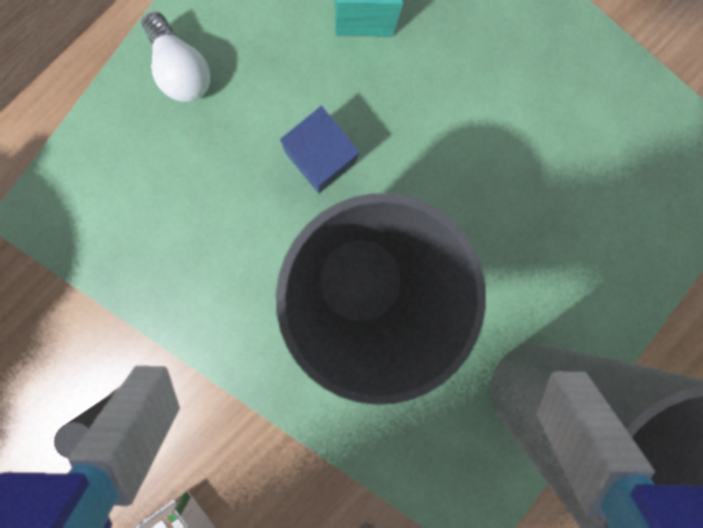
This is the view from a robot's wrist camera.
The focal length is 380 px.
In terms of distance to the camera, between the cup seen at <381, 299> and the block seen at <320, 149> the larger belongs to the cup.
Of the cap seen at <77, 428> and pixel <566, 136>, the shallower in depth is the cap seen at <77, 428>.
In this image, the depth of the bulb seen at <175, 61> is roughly 17 cm.
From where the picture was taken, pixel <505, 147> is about 21 cm away.
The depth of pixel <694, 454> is 15 cm.
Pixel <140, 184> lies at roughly 19 cm from the camera.
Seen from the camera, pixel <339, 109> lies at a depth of 20 cm.
